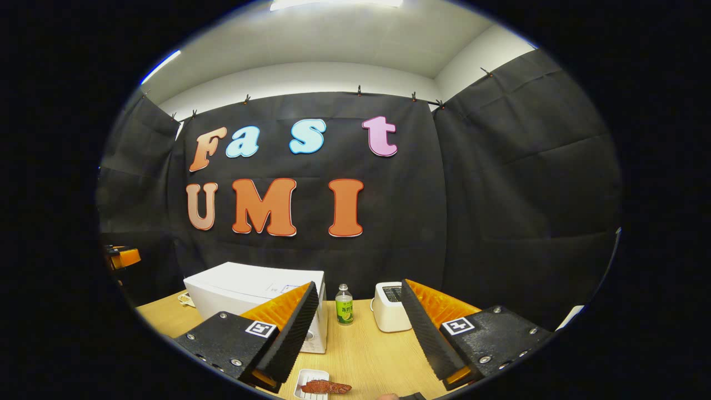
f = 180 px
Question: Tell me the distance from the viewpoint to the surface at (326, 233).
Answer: 82.3 cm

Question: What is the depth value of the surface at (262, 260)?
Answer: 77.7 cm

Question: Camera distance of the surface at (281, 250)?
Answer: 79.1 cm

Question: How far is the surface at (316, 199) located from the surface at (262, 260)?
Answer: 46.4 cm

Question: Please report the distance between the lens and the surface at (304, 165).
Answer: 83.7 cm

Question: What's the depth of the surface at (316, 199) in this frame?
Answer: 82.9 cm

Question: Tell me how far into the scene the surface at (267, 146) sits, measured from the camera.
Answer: 82.2 cm

